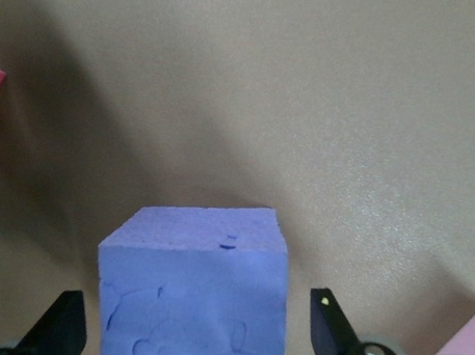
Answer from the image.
From the fingertips, the distance to the purple block at 193,316 comes to 4.4 cm.
